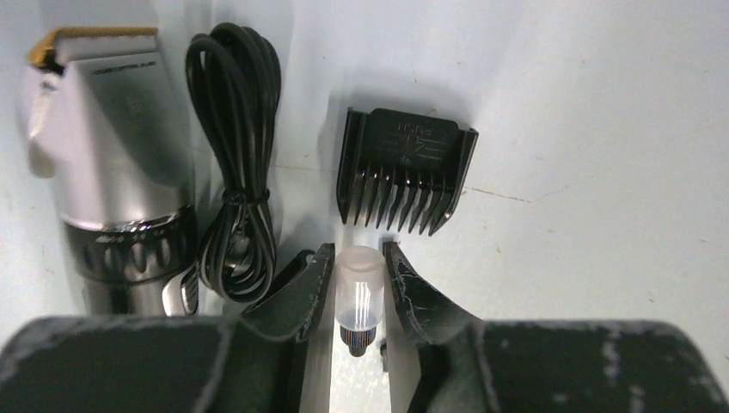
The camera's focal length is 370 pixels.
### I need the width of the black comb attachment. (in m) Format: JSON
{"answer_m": 0.048}

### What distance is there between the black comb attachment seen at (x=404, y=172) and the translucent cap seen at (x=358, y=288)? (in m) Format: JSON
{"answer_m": 0.046}

